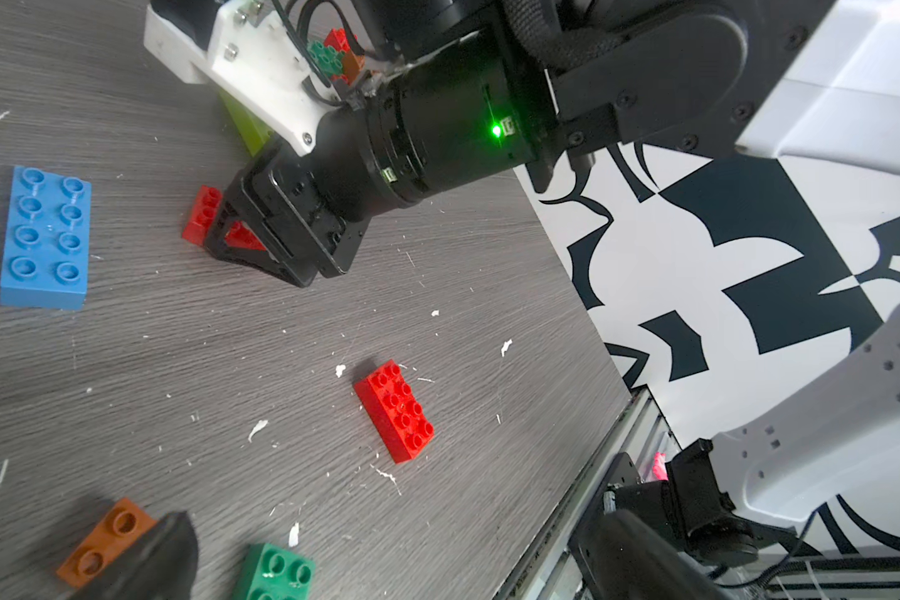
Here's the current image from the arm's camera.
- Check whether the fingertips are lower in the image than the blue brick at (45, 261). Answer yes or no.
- Yes.
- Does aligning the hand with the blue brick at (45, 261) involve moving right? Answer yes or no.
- No.
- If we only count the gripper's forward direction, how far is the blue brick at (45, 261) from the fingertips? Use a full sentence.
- Along the gripper's pointing direction, the blue brick at (45, 261) lies ahead of the fingertips by 0.125 m.
